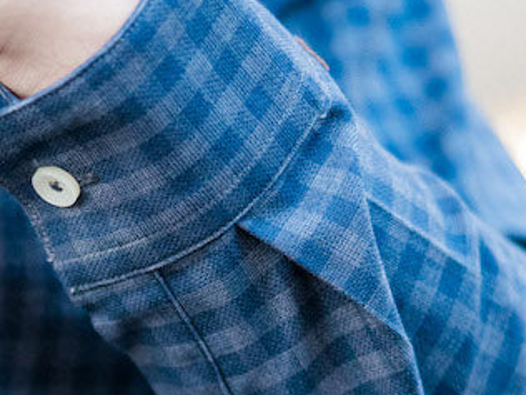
From where this photo was taken, how far away is the shirt cuff?
58.3 cm

